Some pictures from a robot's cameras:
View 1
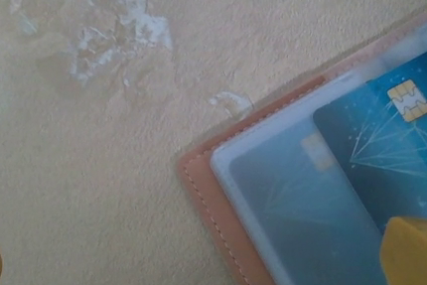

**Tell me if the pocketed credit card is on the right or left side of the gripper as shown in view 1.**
right

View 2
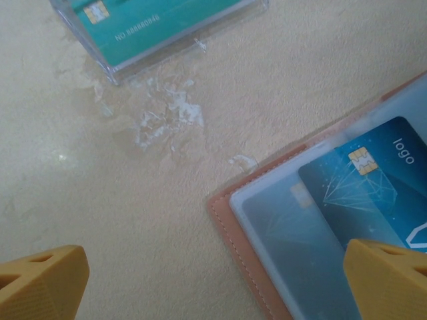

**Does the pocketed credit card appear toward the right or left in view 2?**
right

